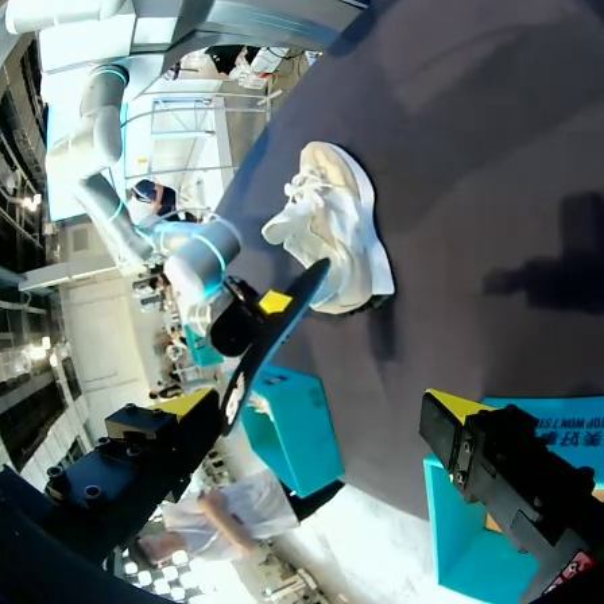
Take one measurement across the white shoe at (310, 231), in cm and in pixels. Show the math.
Actual span ≈ 15.8 cm
Edges: (267, 241), (373, 217)
Span in the image = √((373 − 267)² + (241 − 217)²) = 109 px
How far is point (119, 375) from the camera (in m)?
5.632
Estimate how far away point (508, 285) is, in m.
0.272
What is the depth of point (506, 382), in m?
0.285
